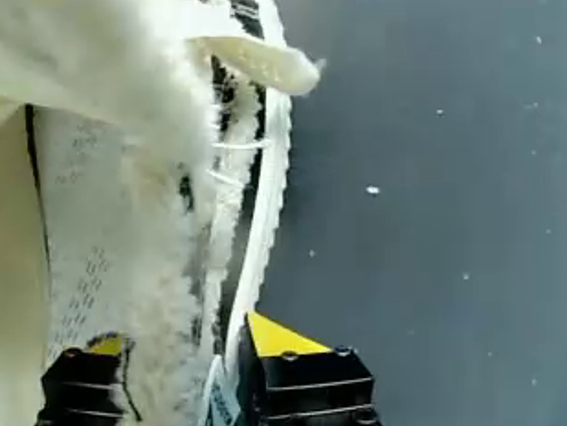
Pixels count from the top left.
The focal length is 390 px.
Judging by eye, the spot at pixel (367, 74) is 5 inches from the camera.
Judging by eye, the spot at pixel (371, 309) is 5 inches from the camera.
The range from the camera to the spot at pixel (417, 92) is 6 inches.
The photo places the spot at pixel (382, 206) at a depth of 5 inches.
